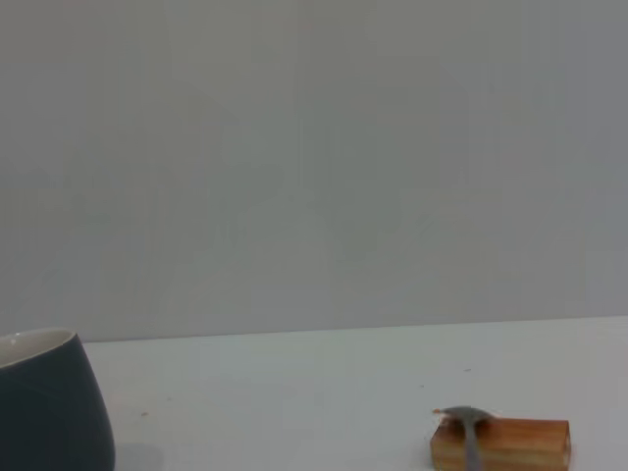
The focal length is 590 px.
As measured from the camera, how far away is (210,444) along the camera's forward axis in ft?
1.35

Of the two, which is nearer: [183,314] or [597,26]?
[597,26]

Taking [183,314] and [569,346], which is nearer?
[569,346]

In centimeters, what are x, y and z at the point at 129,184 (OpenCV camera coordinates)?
(-19.2, -5.2, 59.8)

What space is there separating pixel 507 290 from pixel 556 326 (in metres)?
0.05

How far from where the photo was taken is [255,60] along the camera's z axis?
542 mm

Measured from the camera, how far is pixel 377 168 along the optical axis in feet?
1.79

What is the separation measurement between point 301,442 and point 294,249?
0.22 meters

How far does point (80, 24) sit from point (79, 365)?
0.37 m

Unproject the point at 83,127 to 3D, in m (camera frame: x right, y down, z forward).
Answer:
(-0.233, -0.108, 0.591)

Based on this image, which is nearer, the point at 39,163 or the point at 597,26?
the point at 597,26

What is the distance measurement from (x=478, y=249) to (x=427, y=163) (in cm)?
9.3

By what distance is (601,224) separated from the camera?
523 mm

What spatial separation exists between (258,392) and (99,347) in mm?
252

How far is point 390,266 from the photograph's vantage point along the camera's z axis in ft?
1.86

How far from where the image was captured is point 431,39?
20.04 inches

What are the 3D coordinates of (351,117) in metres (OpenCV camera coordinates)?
(0.028, -0.109, 0.539)

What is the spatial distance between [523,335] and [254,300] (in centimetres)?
25.9

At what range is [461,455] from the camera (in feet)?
1.08

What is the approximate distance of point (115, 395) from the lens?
516 millimetres

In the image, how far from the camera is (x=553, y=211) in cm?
52.7
